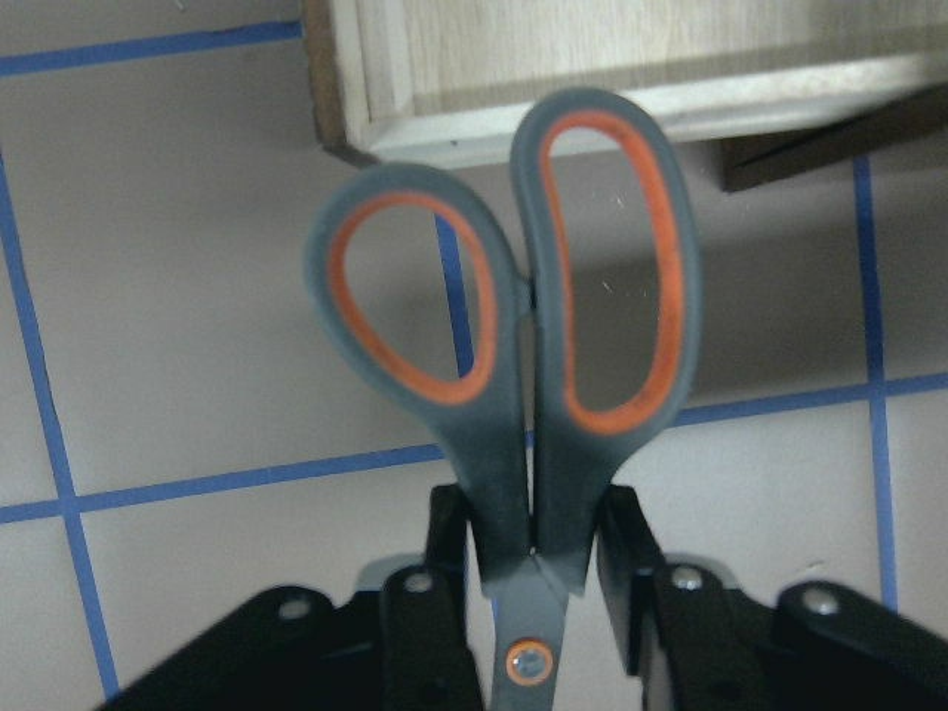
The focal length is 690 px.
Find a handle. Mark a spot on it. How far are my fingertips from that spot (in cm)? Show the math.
Where the fingertips would meet: at (536, 521), depth ≈ 15.9 cm
Handle: at (578, 462), depth ≈ 14.4 cm
Forward = object depth − fingertip depth = 14.4 − 15.9 = -1.5 cm
Right of the fingertips ≈ 0.8 cm
Down from the fingertips ≈ -1.6 cm
Straight-line distance = √(forward² + right² + down²) = √((-1.5)² + 0.8² + (-1.6)²) = 2.3 cm
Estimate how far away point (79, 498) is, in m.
0.392
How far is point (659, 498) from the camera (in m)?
0.407
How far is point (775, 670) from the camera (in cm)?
9.7
